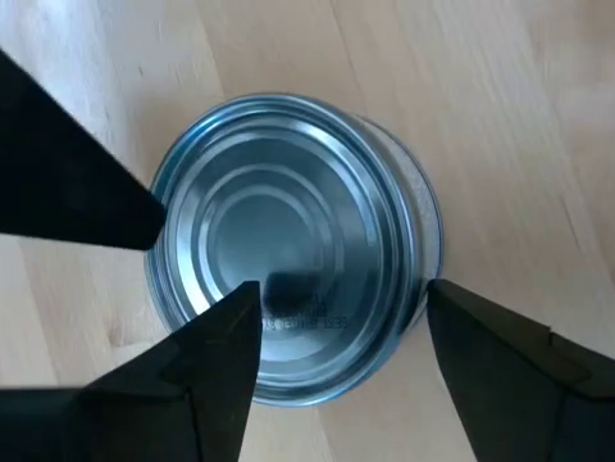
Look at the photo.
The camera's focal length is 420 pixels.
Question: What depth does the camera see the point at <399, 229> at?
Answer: roughly 96 millimetres

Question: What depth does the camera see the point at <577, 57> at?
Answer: roughly 100 millimetres

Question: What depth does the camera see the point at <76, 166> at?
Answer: roughly 80 millimetres

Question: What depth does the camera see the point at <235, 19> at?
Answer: roughly 142 millimetres

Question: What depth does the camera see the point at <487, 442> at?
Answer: roughly 79 millimetres

